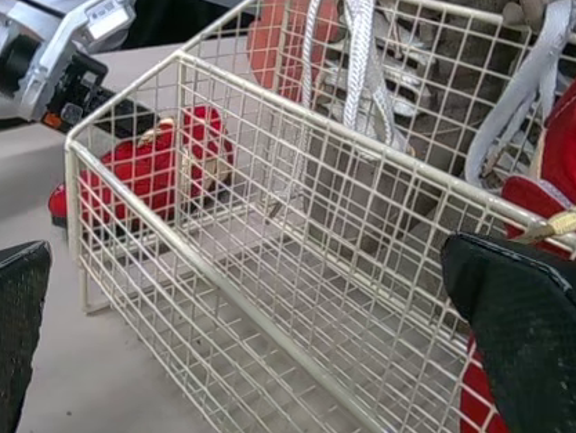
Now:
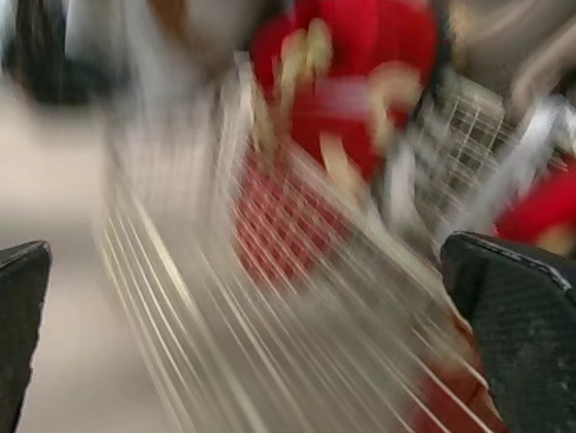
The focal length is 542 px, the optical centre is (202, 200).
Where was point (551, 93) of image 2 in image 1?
out of view
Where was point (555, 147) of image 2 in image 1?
[570, 43]
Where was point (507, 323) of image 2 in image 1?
on the gripper
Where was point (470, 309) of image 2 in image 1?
on the gripper
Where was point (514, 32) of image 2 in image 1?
out of view
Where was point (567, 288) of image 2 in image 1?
on the gripper
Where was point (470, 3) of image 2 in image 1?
out of view
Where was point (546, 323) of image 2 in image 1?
on the gripper
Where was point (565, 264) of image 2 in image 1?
on the gripper
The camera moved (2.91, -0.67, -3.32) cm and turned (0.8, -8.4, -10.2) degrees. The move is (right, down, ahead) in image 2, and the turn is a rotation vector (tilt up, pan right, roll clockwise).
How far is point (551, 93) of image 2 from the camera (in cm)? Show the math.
Match in image 1: out of view, so can't triangulate
Depth by eye ~ 20.0 cm
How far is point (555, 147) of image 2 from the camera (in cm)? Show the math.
Match in image 1: (570, 43)
Lens distortion: too large to triangulate
Depth by eye ~ 19.5 cm
